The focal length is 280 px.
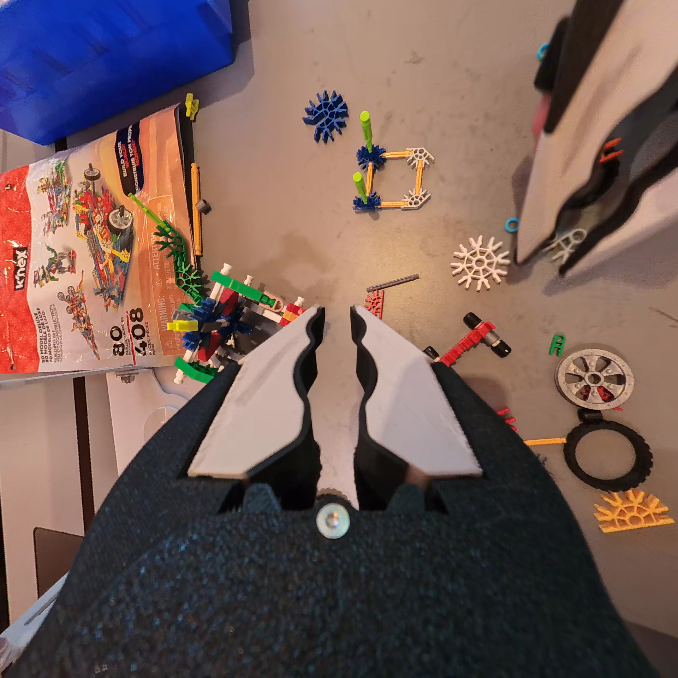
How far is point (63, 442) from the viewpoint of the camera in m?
0.341

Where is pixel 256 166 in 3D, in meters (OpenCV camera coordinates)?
(-0.074, -0.155, 0.256)

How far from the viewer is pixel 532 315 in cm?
19.8

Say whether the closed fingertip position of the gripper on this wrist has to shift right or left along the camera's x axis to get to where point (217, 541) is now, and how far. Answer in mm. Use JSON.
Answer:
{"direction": "left", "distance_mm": 21}

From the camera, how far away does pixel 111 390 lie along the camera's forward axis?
31.0cm

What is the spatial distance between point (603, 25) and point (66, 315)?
469mm

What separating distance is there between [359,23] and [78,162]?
1.019 feet

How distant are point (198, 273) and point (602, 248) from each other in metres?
0.291

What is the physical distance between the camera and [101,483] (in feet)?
1.062

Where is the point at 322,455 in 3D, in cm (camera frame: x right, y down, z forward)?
(-1.4, 10.0, 24.5)

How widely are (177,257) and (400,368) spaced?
251mm

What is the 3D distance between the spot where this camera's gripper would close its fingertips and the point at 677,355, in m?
0.211

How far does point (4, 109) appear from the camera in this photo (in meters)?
0.276

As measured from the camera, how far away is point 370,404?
8.0 cm

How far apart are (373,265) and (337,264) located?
0.030 meters

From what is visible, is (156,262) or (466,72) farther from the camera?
(156,262)

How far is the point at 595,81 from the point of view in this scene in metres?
0.106

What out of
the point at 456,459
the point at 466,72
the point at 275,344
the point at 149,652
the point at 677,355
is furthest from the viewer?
the point at 466,72

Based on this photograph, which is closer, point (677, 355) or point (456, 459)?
point (456, 459)

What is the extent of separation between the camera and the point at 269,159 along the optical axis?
0.828 ft

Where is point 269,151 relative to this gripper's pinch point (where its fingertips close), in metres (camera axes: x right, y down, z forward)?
(-0.062, -0.151, 0.100)

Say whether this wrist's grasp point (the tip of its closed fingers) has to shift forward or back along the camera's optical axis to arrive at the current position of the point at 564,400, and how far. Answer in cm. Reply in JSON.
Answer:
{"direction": "forward", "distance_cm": 4.2}

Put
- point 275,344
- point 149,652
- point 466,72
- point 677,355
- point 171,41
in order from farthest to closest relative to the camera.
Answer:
point 171,41 > point 466,72 > point 677,355 > point 275,344 > point 149,652

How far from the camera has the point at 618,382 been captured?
182mm

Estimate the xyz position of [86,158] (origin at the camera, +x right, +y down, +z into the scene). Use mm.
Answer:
(-264, -189, 297)

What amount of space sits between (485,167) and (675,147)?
10.4cm

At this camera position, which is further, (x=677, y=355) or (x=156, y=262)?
(x=156, y=262)
